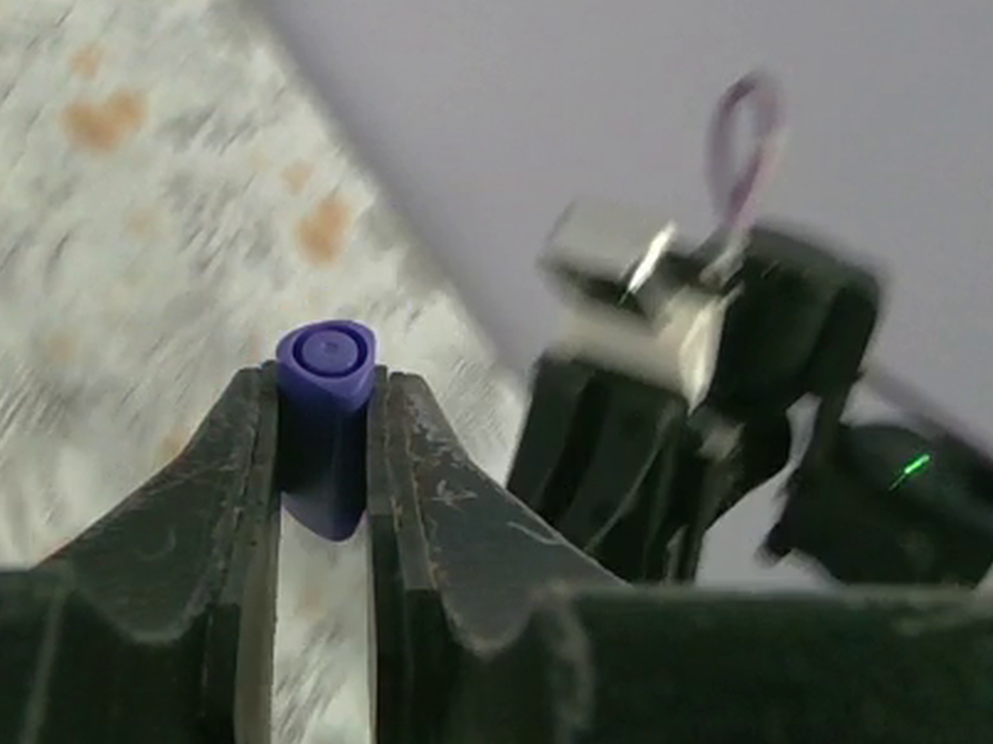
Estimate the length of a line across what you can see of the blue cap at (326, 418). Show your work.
Physical size ≈ 2.9 cm
Edges: (326, 321), (326, 538)
Size in pixels = 538 − 321 = 217 px
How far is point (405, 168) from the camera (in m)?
0.848
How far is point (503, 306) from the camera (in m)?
0.839
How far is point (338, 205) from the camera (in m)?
0.786
